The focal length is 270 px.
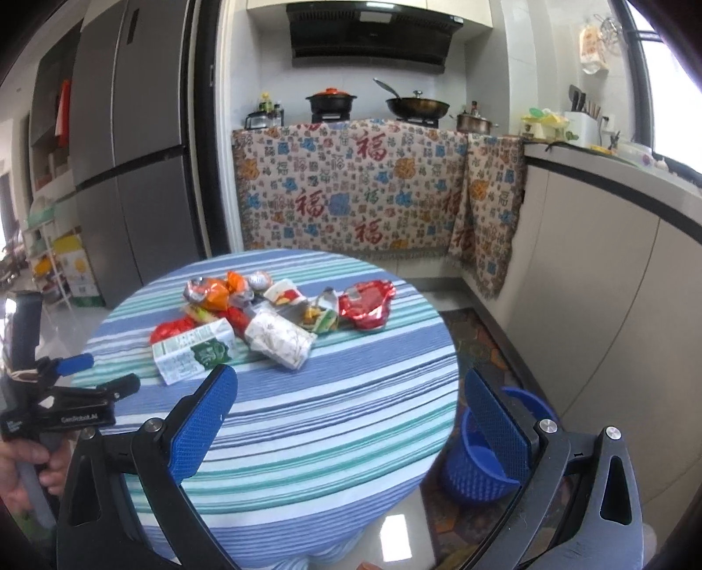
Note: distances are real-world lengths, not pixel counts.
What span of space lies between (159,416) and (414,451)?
0.994 feet

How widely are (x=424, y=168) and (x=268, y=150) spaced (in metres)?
0.624

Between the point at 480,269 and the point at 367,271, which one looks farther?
the point at 480,269

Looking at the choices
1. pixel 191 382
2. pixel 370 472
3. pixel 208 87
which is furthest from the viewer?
pixel 208 87

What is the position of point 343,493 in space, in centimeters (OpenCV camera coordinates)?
(-0.4, 18.7, 19.8)

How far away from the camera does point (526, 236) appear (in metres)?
0.756

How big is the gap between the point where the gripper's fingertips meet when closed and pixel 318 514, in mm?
173

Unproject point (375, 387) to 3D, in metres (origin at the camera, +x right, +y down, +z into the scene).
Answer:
(0.033, 0.119, 0.316)

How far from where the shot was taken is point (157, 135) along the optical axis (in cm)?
78.6

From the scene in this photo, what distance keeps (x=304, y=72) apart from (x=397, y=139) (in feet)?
2.801

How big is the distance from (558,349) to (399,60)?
1647 millimetres

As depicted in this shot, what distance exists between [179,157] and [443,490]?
4.795ft

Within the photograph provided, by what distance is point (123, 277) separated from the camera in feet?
3.639

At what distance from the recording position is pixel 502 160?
0.775 metres

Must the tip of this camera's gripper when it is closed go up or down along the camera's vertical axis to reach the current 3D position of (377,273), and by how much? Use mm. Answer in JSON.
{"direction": "up", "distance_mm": 72}

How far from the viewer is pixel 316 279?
55.1cm

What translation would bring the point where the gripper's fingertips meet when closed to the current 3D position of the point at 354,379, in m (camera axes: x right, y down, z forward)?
(0.007, 0.075, 0.198)

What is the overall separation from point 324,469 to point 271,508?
67mm

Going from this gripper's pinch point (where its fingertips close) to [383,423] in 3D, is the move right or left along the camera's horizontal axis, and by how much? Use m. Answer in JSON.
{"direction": "right", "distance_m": 0.038}

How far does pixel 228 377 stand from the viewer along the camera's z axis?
4.16 inches

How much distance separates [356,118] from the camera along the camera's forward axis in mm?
1366

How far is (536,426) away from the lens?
64 millimetres

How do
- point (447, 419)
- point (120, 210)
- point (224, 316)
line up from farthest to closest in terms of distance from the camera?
point (120, 210) → point (224, 316) → point (447, 419)

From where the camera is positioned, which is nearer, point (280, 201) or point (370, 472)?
point (370, 472)

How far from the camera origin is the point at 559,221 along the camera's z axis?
1.912ft

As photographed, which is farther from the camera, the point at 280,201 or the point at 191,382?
the point at 280,201

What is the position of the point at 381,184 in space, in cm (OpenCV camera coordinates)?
(13.2, -42.0, 102.1)
